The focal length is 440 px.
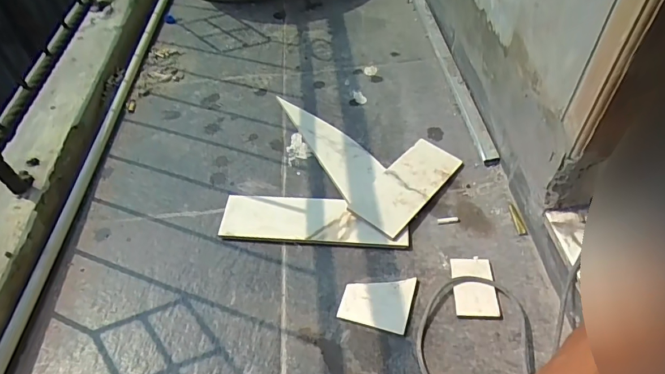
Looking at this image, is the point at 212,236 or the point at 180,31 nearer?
the point at 212,236

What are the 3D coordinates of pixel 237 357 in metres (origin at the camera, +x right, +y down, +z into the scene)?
(-0.127, 0.229, 0.583)

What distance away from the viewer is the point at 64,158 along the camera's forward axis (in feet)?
2.657

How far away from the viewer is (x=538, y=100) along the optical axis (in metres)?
0.607

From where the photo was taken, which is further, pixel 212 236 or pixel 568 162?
pixel 212 236

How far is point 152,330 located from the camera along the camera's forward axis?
0.613m

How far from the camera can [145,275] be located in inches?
26.43

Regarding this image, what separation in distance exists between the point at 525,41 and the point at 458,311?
395mm

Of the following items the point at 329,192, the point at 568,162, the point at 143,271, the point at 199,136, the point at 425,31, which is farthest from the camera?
the point at 425,31

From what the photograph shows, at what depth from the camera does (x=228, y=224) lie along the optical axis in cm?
71.1

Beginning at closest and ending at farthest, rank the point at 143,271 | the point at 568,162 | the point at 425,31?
the point at 568,162 < the point at 143,271 < the point at 425,31

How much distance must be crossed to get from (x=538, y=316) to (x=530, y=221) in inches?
5.60

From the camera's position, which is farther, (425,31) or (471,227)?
(425,31)

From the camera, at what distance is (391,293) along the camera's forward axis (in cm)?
62.2

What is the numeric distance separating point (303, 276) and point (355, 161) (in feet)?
0.763

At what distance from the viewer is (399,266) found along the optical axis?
25.68 inches

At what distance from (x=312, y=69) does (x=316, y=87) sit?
7.6 cm

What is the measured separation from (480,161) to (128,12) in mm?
1017

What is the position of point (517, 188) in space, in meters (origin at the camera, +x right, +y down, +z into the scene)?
(0.293, 0.002, 0.692)

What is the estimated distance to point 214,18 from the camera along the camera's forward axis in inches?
49.43

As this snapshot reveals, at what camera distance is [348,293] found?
618 mm

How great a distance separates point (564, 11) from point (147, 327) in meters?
0.685

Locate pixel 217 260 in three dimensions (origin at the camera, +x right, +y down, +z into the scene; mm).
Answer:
(-181, 115, 682)
